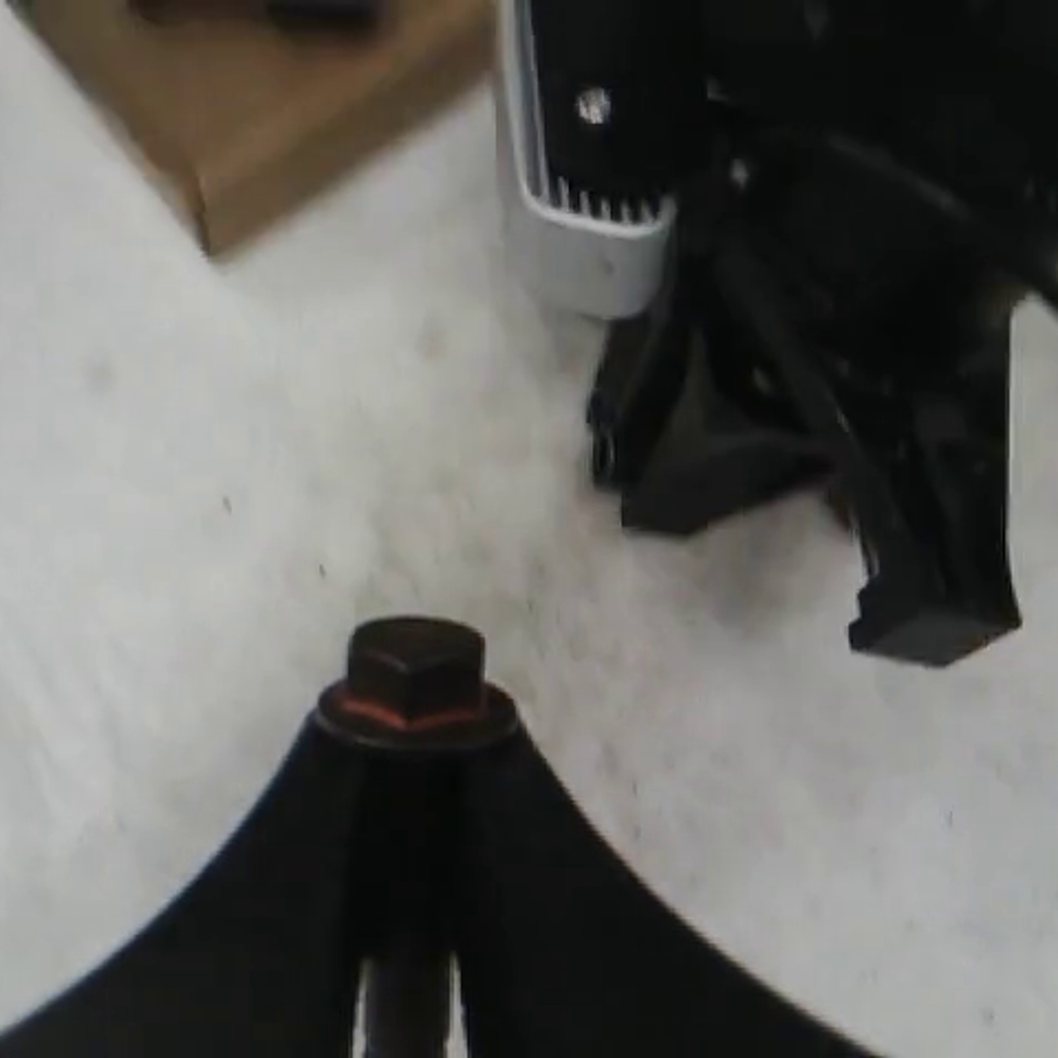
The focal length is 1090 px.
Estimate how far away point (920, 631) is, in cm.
22.3
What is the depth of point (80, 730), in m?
0.333
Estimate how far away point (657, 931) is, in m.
0.076
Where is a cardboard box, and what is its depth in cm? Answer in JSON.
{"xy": [245, 111], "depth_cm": 44.0}
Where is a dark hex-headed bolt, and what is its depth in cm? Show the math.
Pixel: (413, 666)
Edge pixels: (347, 672), (483, 672)
Size in the image = 483 - 347 = 136 px
Actual size ≈ 1.3 cm
Distance from the camera = focal length · actual size / size in the image = 1090 · 1.3 / 136 = 10.4 cm
